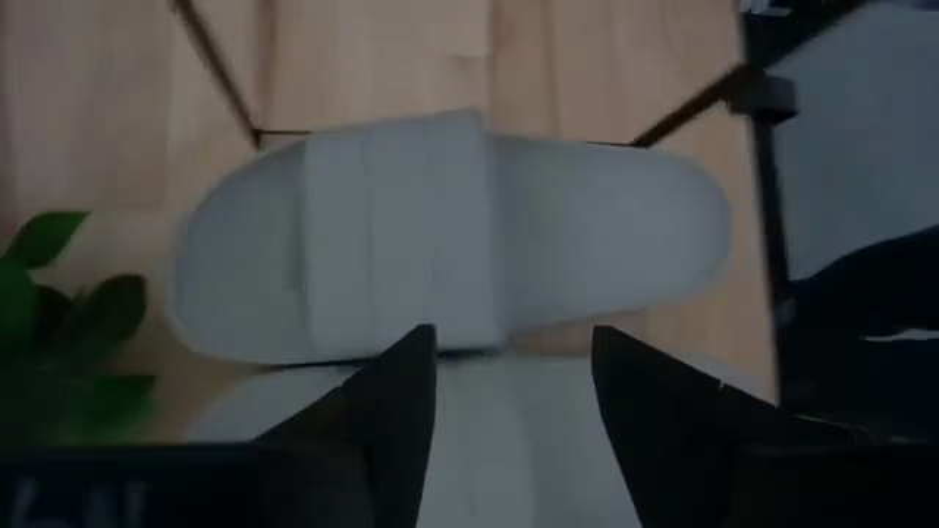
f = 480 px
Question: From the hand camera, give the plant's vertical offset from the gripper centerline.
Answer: Down 53 mm.

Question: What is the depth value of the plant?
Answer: 177 mm.

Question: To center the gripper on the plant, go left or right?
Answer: Left.

